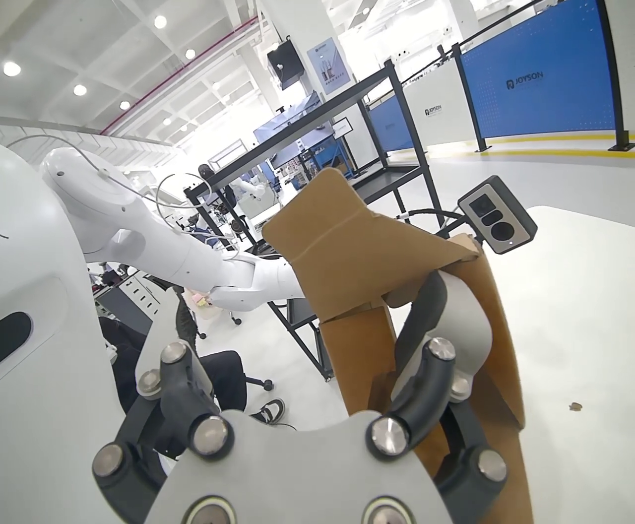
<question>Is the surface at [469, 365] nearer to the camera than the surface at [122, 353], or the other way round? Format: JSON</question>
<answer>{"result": "surface at [469, 365]"}</answer>
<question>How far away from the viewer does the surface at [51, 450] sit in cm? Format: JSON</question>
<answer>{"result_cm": 14.9}</answer>
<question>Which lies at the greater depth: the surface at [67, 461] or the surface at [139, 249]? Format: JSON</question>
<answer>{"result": "surface at [139, 249]"}</answer>
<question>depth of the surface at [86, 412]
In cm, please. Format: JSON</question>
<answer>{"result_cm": 18.4}</answer>
